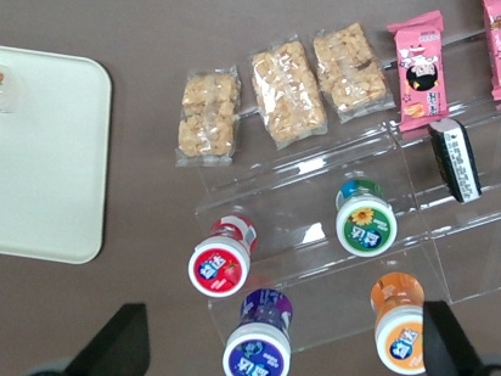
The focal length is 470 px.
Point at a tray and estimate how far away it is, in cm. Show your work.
Position in the image: (28, 200)
Edge pixels: (6, 253), (19, 49)
Size in the image = sqrt((19 - 6)^2 + (253 - 49)^2) = 204 px
Actual size: about 26.6 cm
Distance from the camera = focal length * actual size / size in the image = 470 * 26.6 / 204 = 61.3 cm
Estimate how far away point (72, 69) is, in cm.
56.7
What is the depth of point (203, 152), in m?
0.528
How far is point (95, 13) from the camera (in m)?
0.558
